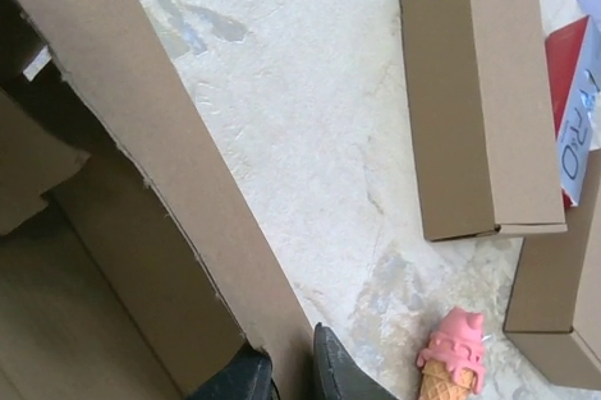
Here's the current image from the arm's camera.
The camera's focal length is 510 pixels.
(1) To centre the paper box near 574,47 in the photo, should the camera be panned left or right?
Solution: right
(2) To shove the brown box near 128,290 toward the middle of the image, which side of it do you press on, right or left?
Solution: left
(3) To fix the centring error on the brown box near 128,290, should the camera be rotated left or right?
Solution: left
